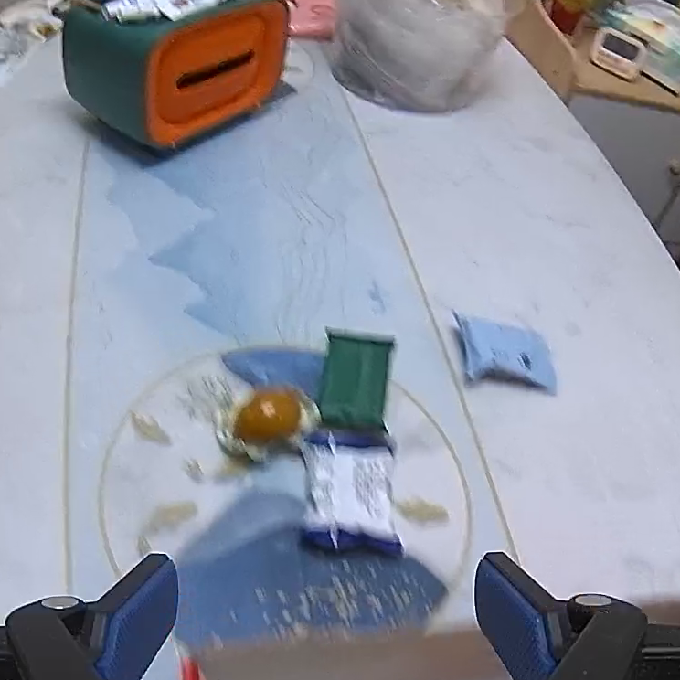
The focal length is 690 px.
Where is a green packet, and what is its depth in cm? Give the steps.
Location: (355, 380)
Edge pixels: (321, 378), (389, 386)
Size in the image = sqrt((389 - 321)^2 + (386 - 378)^2) = 68 px
True size: about 5.1 cm
Distance from the camera = focal length * true size / size in the image = 690 * 5.1 / 68 = 51.7 cm
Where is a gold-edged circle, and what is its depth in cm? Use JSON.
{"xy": [116, 453], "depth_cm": 44.7}
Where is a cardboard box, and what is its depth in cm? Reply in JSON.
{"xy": [335, 668], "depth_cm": 32.4}
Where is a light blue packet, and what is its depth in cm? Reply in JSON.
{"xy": [504, 353], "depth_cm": 53.2}
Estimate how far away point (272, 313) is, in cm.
53.9
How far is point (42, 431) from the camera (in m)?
0.447
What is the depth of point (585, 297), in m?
0.612
